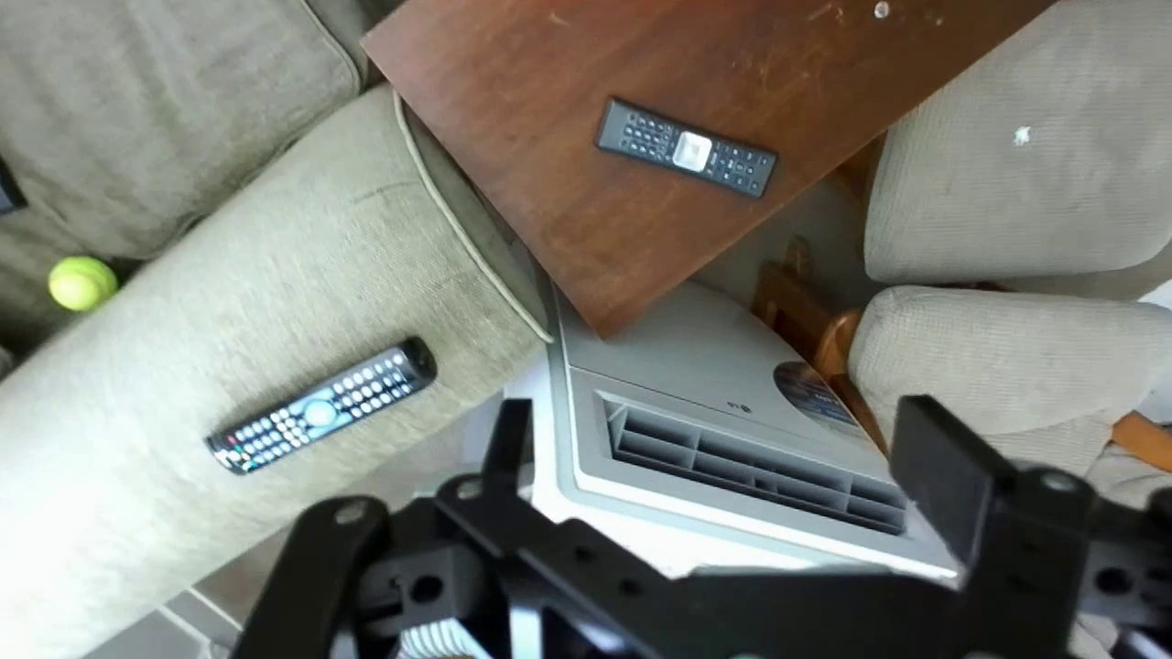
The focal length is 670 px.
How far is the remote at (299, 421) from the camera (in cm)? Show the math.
Actual span ≈ 20.5 cm
Edges: (218, 461), (432, 356)
Span in the image = sqrt((432 - 218)^2 + (461 - 356)^2) = 238 px
Distance = focal length * actual span / span in the image = 670 * 20.5 / 238 = 57.7 cm
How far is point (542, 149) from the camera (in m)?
0.698
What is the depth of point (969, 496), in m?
0.129
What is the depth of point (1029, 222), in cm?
109.0
